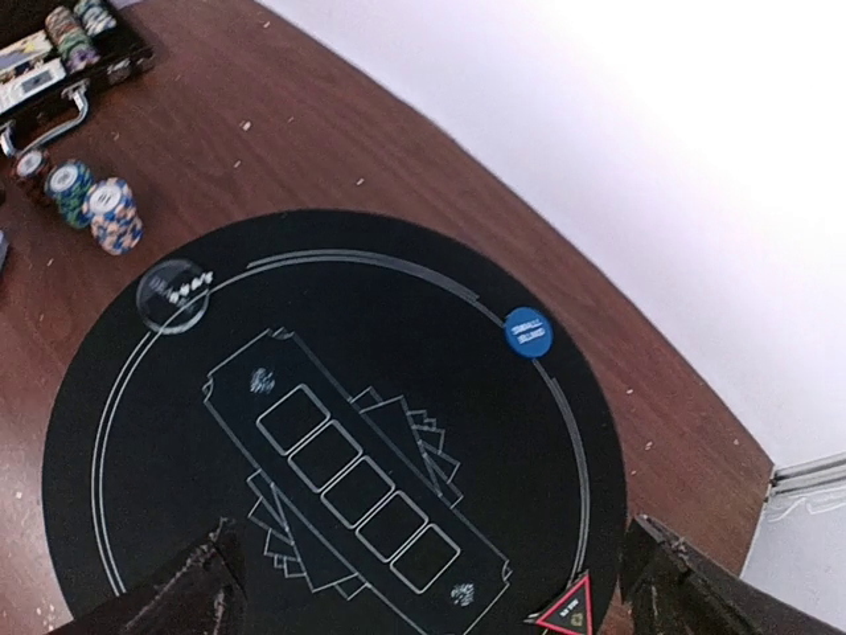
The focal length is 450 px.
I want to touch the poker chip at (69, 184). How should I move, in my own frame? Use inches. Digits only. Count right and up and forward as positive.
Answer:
(-11.9, 2.9, 9.2)
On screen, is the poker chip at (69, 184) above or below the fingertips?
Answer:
above
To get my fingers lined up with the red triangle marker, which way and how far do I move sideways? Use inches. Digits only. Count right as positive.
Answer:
4.4
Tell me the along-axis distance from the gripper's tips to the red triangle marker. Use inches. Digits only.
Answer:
4.4
